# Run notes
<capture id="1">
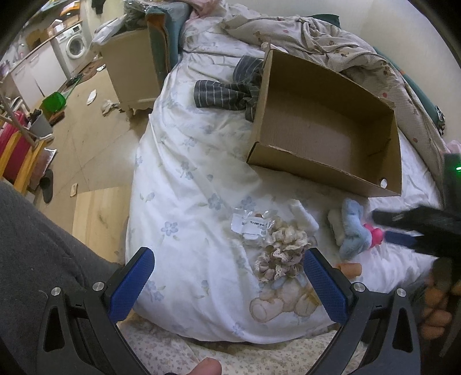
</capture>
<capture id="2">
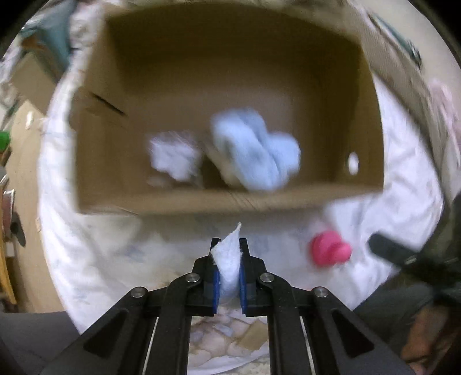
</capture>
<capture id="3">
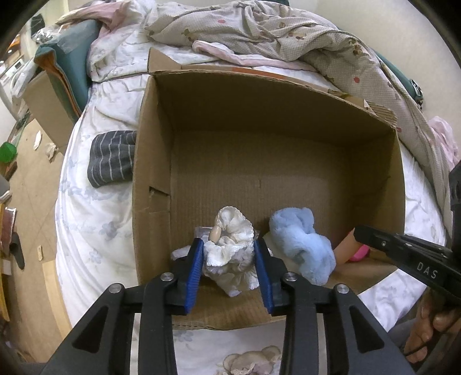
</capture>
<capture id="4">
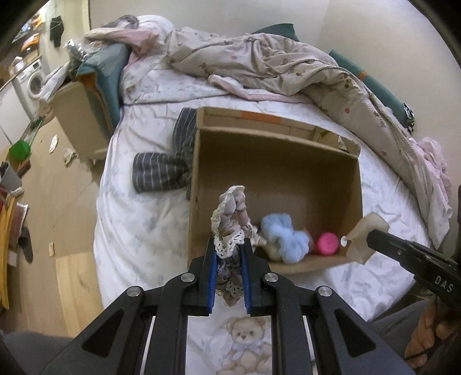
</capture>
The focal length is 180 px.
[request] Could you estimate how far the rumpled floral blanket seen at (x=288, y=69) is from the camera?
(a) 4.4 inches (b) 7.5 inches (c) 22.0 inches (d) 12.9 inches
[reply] (c) 22.0 inches
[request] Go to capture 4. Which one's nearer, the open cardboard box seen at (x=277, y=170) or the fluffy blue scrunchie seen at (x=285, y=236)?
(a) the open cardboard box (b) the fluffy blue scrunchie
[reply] (b) the fluffy blue scrunchie
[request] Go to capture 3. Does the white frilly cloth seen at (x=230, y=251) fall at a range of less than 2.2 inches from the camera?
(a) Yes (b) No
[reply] (b) No
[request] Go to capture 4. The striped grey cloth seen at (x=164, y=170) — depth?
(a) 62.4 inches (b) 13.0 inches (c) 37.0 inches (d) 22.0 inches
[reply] (b) 13.0 inches
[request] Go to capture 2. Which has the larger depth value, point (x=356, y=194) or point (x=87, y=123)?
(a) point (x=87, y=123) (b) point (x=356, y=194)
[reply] (b) point (x=356, y=194)
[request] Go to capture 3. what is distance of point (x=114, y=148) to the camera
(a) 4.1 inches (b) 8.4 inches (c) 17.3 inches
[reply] (b) 8.4 inches
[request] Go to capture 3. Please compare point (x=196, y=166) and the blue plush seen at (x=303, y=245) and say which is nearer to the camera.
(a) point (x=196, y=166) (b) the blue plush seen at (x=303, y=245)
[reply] (b) the blue plush seen at (x=303, y=245)
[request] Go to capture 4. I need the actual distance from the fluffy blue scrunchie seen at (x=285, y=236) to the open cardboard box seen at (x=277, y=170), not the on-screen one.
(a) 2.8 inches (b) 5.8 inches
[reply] (b) 5.8 inches
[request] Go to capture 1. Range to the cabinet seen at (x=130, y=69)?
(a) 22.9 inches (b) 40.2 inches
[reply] (a) 22.9 inches
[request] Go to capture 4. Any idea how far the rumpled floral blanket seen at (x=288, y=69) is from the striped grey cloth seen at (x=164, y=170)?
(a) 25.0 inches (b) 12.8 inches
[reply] (a) 25.0 inches
